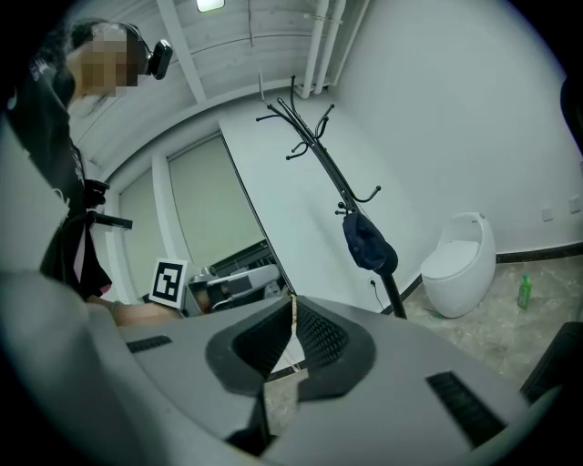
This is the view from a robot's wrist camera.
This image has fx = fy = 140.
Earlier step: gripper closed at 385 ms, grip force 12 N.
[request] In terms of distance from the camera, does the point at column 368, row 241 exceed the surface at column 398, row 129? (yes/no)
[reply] no
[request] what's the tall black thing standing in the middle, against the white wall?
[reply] a coat rack
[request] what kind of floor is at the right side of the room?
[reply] grey marble-look floor
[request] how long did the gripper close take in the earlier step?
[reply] 385 ms
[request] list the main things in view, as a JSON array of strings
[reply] ["person", "coat rack", "dark blue cap", "white toilet-shaped object", "green bottle", "black and white marker", "gripper", "window blinds"]
